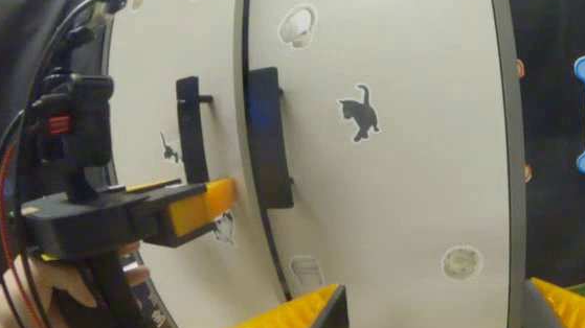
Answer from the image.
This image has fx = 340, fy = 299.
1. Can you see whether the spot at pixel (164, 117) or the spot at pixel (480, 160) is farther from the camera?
The spot at pixel (164, 117).
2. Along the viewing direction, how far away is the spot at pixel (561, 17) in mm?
479 mm.
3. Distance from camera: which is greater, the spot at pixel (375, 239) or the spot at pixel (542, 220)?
The spot at pixel (542, 220).
